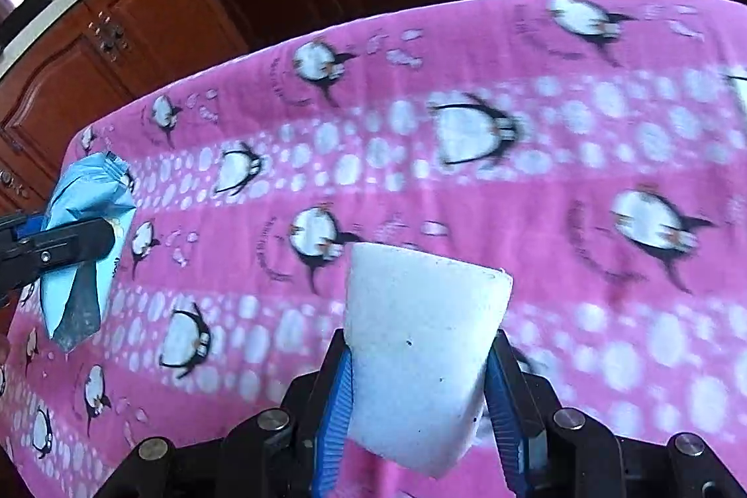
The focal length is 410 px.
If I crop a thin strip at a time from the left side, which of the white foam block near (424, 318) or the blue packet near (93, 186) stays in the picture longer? The white foam block
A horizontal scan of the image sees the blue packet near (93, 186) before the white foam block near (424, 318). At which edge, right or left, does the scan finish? Right
